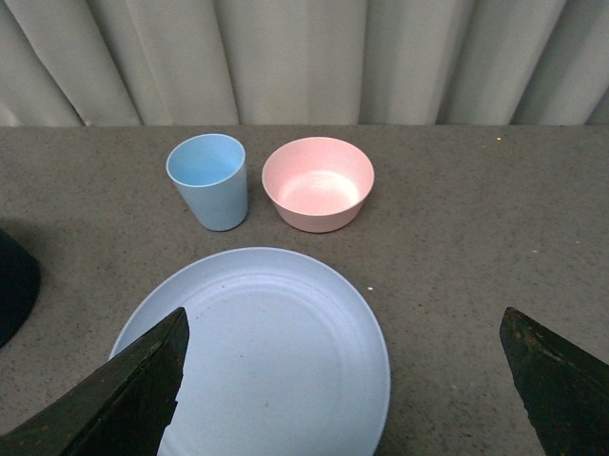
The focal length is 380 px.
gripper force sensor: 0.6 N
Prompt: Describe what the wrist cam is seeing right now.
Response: A dark speckled tabletop holds a large pale plate, with a light blue cup and a pink bowl behind it. A light-colored curtain hangs at the back. Black gripper parts show at the lower left and right, and another dark object is cut off at the left edge.

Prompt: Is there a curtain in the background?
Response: Yes, a pleated one.

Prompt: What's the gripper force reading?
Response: 0.6 N

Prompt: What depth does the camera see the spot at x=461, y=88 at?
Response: about 529 mm

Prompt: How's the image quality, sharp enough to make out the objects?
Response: Yes, reasonably sharp and evenly lit.

